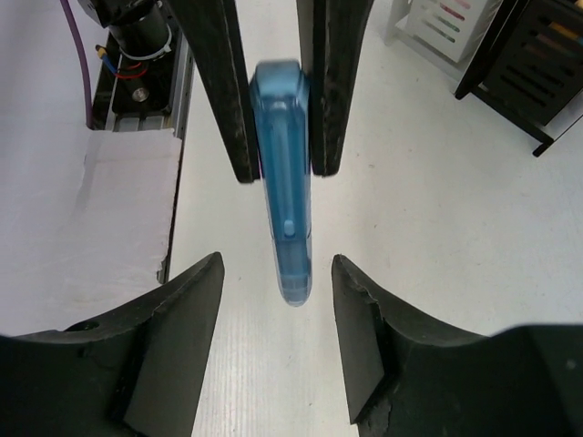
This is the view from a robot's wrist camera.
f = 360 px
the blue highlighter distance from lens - 7.6 centimetres
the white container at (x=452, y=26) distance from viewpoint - 35.5 centimetres
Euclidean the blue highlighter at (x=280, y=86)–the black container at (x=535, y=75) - 34.3 centimetres
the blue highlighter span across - 1.2 centimetres
